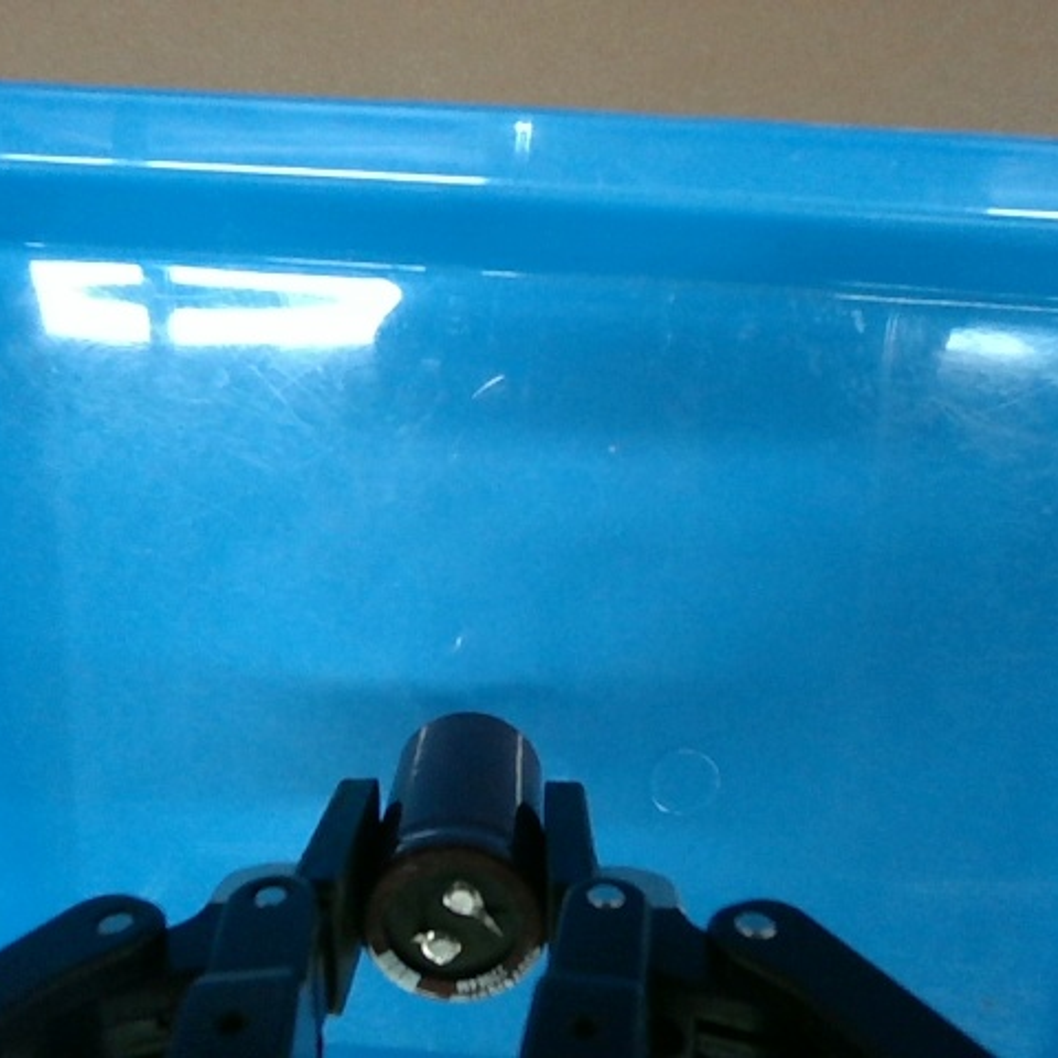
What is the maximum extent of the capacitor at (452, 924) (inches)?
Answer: Looks like 2.0 inches.
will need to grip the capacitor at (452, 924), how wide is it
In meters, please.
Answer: Somewhere near 0.026 meters.
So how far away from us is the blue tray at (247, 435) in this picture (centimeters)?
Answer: I'd estimate 17.7 centimeters.
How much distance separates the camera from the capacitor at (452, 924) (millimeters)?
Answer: About 133 millimeters.
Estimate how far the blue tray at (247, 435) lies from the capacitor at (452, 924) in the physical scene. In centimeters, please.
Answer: 10.4 centimeters
